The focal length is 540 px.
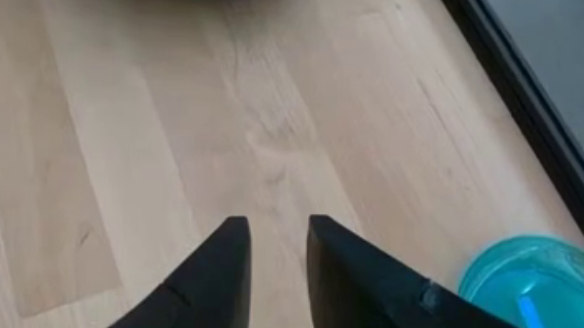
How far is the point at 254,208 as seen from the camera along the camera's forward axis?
11.94 inches

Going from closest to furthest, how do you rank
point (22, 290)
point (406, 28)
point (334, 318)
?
point (334, 318), point (22, 290), point (406, 28)

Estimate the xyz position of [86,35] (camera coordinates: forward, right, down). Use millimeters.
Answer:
(304, -122, -76)

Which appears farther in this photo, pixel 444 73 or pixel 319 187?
pixel 444 73

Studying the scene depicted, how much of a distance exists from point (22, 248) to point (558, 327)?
309 mm

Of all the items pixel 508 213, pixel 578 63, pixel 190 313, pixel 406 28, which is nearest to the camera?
pixel 190 313

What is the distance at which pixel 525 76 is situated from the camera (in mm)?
406

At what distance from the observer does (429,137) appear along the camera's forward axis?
14.68 inches

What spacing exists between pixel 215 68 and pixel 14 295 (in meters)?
0.173

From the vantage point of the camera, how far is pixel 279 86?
343mm

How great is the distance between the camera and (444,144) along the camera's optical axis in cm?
37.4

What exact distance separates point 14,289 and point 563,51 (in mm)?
2164

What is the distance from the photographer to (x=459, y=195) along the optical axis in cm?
36.1

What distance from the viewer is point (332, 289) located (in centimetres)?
9.0

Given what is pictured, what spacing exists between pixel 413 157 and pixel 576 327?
0.453 feet

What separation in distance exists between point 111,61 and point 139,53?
0.018m

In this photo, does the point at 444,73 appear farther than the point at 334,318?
Yes

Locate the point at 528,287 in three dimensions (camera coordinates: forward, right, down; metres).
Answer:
(0.348, 0.142, 0.075)

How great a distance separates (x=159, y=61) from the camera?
31.6cm

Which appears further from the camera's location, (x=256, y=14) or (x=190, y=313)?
(x=256, y=14)

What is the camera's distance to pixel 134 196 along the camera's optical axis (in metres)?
0.278

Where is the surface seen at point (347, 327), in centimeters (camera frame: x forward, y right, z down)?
(8.4, 0.8, 2.5)

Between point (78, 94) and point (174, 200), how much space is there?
3.17 inches
